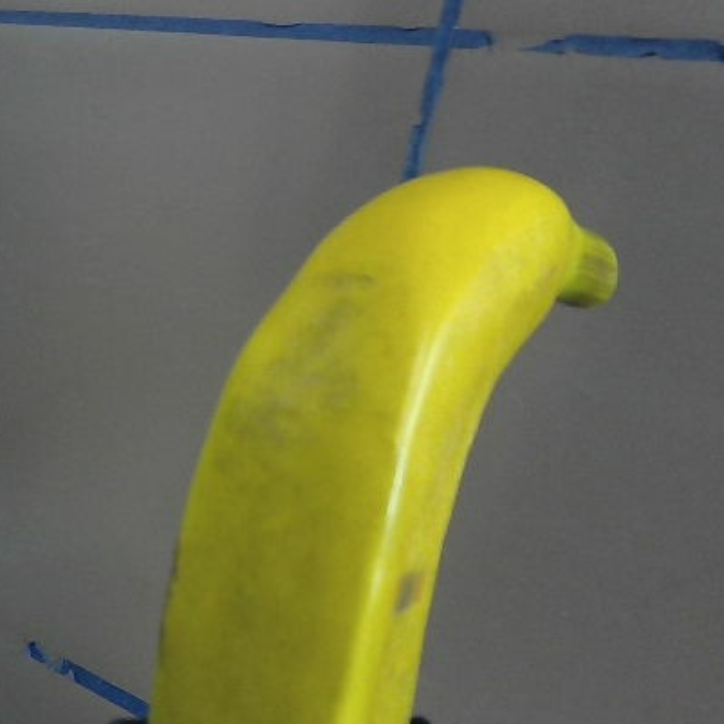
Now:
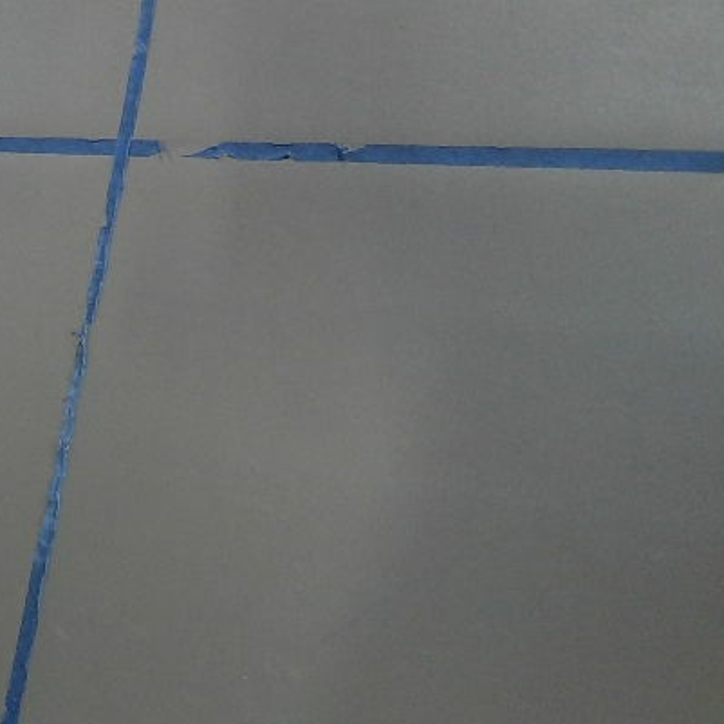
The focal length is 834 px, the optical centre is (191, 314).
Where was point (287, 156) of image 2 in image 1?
[652, 53]
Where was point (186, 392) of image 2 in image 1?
hidden
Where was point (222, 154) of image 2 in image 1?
[568, 48]
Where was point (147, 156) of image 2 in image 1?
[473, 48]
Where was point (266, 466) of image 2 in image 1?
[601, 394]
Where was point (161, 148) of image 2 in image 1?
[492, 40]
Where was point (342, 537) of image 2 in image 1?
[690, 476]
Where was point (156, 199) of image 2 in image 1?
[483, 96]
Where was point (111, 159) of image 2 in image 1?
[429, 50]
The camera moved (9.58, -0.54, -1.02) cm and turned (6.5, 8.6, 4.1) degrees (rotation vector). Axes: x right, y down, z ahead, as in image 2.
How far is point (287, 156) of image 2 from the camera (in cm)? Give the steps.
Match in image 1: (652, 53)
Lens distortion: small
With the camera's turn undone = (652, 53) rotated by (-6.5, -8.6, -4.1) degrees = (475, 142)
Disparity in x = 475 - 287 = 188 px
Pixels from centre = 475 - 191 = 284 px
Depth = (focal length * move right - pixels from centre * move ahead) / disparity = (834 * 9.58 - 284 * (-1.02)) / 188 = (7989.72 - (-289.68)) / 188 = 8279.4 / 188 = 44.0 cm
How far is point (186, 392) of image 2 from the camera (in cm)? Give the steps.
Match in image 1: hidden, so can't triangulate
Depth by eye ~ 43.3 cm
